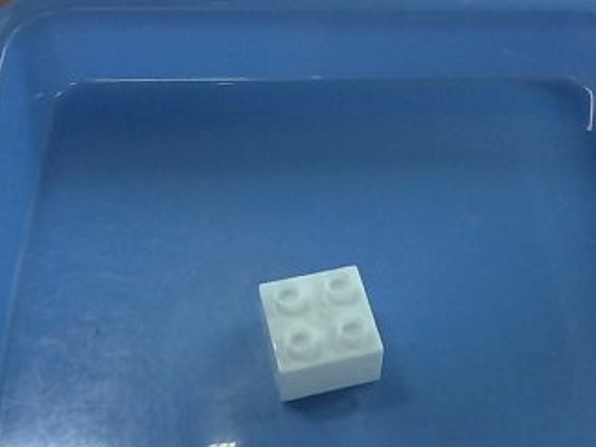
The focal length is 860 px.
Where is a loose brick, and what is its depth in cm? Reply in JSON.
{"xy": [320, 328], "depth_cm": 25.7}
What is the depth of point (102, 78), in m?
0.340
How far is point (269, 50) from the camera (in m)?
0.339
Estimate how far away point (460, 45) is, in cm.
34.5
